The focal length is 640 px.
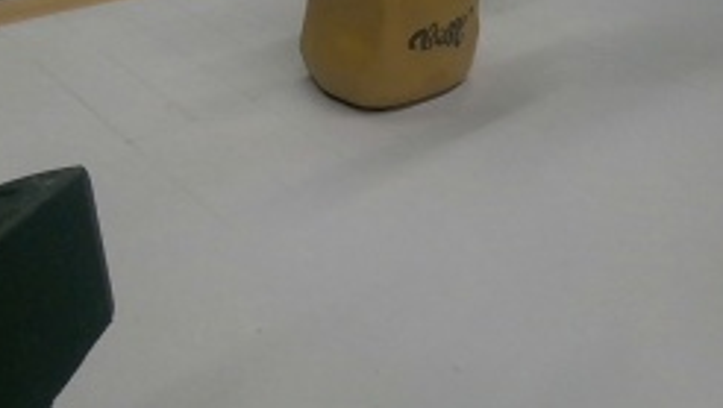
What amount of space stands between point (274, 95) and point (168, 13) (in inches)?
4.76

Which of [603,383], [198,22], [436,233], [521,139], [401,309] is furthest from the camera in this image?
[198,22]

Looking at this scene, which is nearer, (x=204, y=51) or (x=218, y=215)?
(x=218, y=215)

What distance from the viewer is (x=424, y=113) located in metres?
0.293

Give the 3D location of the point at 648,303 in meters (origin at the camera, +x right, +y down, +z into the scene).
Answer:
(0.091, 0.032, 0.198)

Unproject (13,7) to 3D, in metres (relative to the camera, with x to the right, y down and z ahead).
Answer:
(-0.214, -0.121, 0.408)

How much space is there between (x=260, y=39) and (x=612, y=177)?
0.201 m

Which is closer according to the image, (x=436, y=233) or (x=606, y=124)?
(x=436, y=233)

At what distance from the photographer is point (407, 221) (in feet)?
0.747

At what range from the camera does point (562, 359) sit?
0.588ft

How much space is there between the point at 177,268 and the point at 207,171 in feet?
0.183

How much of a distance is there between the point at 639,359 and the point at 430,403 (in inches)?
2.53

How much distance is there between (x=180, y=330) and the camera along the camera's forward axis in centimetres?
18.5

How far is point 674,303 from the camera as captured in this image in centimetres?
19.8

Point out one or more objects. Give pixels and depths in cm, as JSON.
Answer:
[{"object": "pot", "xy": [395, 1], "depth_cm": 26.2}]

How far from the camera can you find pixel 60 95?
0.969 ft

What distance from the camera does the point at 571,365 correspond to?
0.582 feet

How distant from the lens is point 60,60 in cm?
32.5
